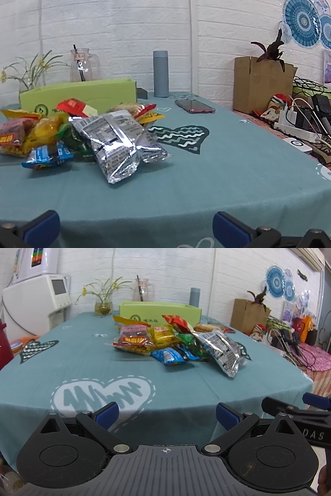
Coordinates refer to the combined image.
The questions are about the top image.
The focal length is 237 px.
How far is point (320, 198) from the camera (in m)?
0.23
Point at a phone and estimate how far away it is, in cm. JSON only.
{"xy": [194, 105], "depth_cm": 66.1}
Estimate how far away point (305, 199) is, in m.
0.23
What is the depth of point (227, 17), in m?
0.92
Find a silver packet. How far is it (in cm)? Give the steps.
Location: (118, 141)
Edge pixels: (94, 156), (142, 126)
Span in the image = √((142 − 94)² + (156 − 126)²) = 57 px
True span ≈ 7.4 cm
Distance = focal length × true span ÷ span in the image = 237 × 7.4 ÷ 57 = 30.8 cm
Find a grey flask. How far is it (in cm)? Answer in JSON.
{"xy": [160, 73], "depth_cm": 87.1}
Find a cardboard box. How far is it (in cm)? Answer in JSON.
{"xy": [258, 84], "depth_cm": 89.6}
